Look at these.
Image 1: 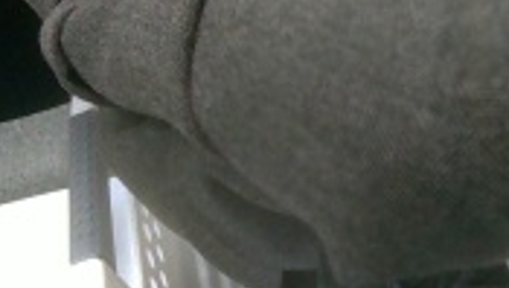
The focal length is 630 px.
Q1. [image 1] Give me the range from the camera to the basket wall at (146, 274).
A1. 0.243 m

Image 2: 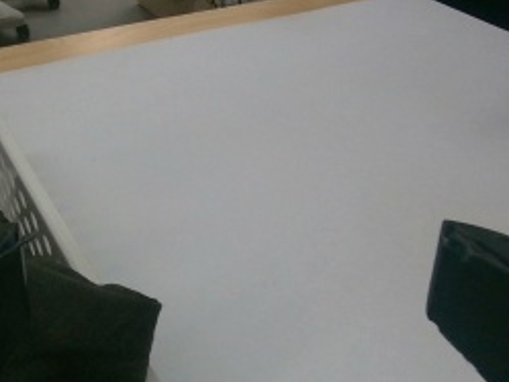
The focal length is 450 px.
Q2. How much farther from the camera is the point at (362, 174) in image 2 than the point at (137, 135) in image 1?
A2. 0.243 m

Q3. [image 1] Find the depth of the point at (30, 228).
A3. 0.337 m

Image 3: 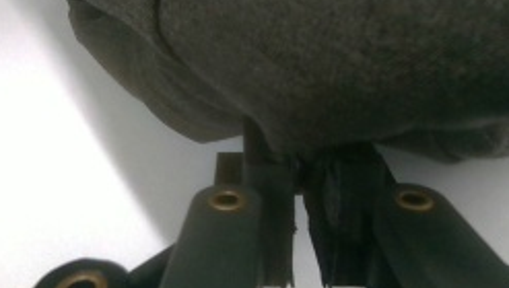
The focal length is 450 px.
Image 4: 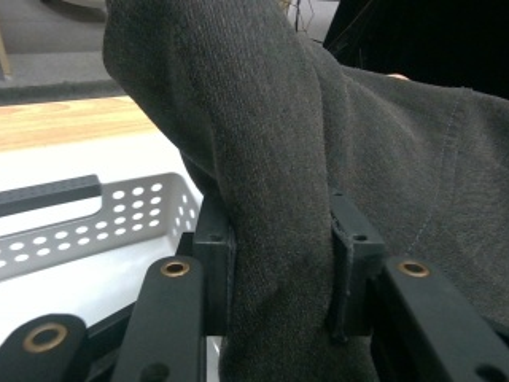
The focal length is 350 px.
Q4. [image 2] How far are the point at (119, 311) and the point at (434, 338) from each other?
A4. 0.196 m

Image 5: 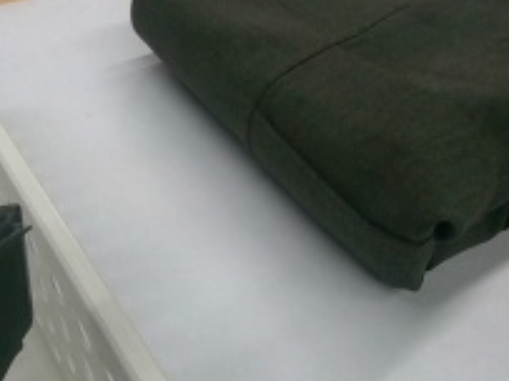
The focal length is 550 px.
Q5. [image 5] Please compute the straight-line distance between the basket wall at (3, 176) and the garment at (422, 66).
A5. 0.187 m

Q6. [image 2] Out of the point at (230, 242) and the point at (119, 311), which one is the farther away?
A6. the point at (230, 242)

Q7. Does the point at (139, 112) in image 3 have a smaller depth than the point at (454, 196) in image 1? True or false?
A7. false

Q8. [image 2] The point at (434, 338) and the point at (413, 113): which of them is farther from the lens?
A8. the point at (413, 113)

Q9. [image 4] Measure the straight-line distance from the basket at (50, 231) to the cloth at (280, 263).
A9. 0.233 m

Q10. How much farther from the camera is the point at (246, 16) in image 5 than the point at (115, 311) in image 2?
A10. 0.158 m

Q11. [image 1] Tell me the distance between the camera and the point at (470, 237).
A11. 0.064 m

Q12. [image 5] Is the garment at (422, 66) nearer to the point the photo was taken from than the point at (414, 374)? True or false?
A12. false

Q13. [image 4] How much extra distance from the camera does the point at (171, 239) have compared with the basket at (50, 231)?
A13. 0.068 m

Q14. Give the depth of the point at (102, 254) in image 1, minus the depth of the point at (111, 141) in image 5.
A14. -0.074 m

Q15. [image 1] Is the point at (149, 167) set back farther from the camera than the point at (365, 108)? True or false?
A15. true

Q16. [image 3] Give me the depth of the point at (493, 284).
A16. 0.058 m

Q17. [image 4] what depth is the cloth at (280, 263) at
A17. 0.080 m

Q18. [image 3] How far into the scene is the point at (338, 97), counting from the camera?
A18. 0.063 m

